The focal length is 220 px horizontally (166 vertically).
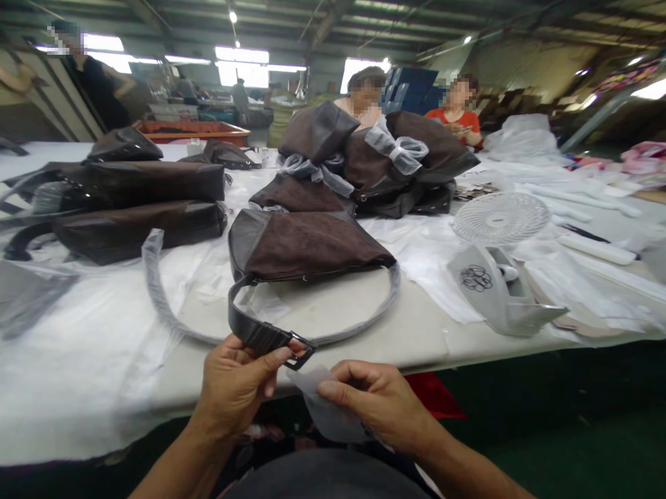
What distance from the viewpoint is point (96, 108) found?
69.39 inches

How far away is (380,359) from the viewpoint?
35.4cm

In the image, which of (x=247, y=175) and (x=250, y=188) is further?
(x=247, y=175)

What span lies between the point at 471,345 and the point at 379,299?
16.9 cm

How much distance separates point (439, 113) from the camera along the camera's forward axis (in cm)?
165.1

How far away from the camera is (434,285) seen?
0.52 meters

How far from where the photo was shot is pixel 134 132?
1.884ft

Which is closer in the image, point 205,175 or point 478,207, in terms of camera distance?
point 205,175

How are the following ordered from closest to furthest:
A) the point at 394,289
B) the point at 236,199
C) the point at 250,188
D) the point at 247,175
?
the point at 394,289
the point at 236,199
the point at 250,188
the point at 247,175

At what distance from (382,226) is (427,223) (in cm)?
16.7

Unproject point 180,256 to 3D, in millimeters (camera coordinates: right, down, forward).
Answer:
(-347, 22, 443)

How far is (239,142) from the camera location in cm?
186.1

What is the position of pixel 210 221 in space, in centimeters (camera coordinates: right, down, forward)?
(-29.3, -9.0, 47.4)

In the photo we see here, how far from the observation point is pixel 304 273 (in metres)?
0.38

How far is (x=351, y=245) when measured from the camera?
0.45m

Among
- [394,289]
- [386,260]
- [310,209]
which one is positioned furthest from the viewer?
[310,209]

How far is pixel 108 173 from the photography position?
1.193 ft

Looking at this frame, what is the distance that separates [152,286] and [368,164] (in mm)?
641

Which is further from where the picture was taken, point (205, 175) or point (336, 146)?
point (336, 146)

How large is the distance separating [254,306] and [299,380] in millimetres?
180

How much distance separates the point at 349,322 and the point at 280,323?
11.6 cm

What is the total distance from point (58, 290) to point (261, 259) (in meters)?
0.41

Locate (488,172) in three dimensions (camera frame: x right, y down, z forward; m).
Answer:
(0.595, -0.401, 0.948)
